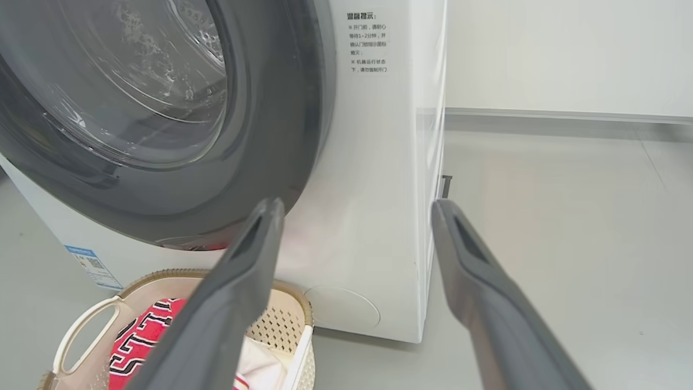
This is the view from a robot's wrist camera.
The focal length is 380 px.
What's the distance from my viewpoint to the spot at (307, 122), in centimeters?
I'd estimate 28.5 centimeters.

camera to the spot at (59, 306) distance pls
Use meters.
0.687 meters.

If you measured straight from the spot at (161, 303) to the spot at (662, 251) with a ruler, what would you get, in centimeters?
Best guess: 78.0 centimeters.

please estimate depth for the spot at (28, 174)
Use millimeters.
Maybe 451 millimeters.

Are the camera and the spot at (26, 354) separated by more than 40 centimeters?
yes

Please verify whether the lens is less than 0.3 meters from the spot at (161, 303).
no

